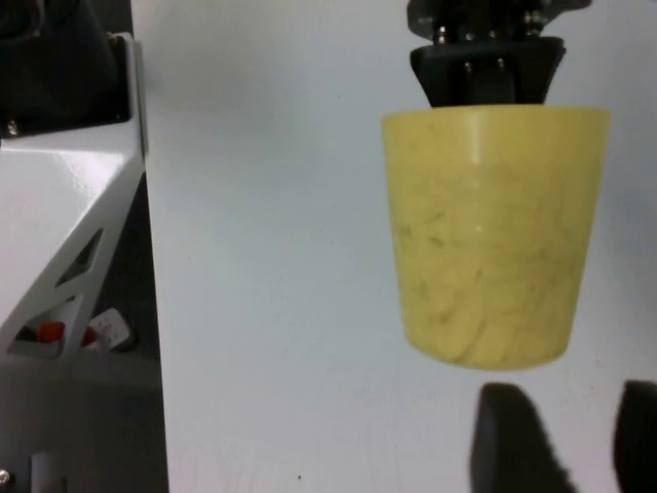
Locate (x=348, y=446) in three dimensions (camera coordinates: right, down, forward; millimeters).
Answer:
(17, 118, 381)

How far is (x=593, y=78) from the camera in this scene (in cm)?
47.7

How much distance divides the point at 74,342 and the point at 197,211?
8.77 inches

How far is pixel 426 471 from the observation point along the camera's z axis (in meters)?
0.372

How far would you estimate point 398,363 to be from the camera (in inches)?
15.73

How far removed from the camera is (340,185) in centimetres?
45.6

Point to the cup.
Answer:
(493, 236)

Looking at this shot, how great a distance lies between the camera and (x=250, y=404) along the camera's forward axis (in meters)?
0.395

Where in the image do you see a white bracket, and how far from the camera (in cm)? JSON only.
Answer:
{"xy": [71, 236], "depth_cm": 47.3}

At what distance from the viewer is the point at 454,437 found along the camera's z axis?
0.379 metres

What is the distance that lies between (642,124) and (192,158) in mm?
334

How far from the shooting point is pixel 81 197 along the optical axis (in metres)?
0.467

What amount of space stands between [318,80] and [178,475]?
30.7cm

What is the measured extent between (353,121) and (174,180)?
144mm

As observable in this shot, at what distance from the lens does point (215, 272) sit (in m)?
0.434

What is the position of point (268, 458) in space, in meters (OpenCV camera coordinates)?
(-0.032, 0.126, 0.381)
